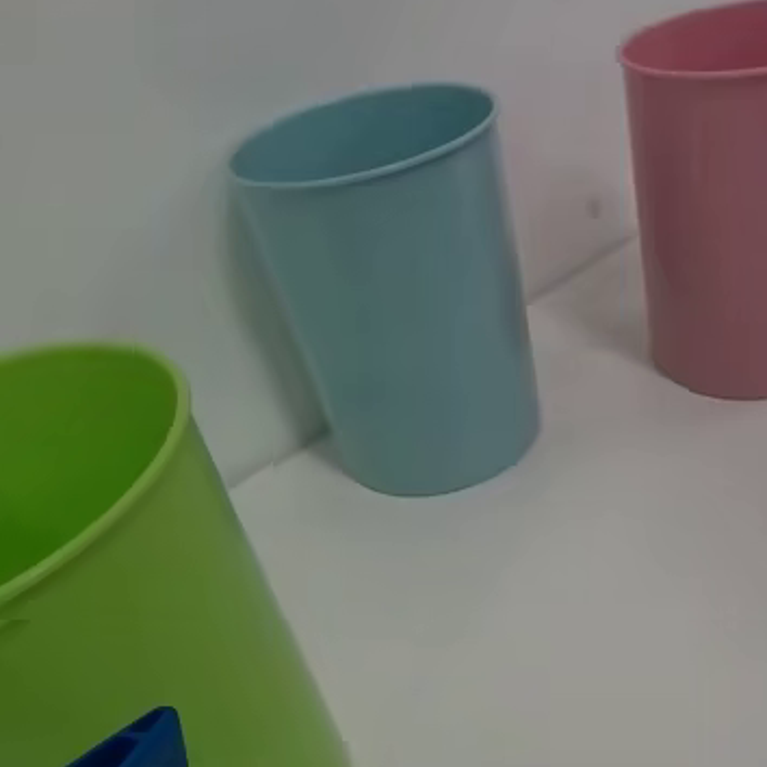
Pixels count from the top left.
At full length, the light blue bin at pixel x=397, y=300 measures close to 26.7 cm.
The Euclidean distance from the light blue bin at pixel x=397, y=300 to the pink bin at pixel x=755, y=200 measures 22.5 cm.
The light blue bin at pixel x=397, y=300 has a width of 15.3 cm.
The distance from the camera to the lime green bin at pixel x=126, y=674 comes out to 27.1 cm.
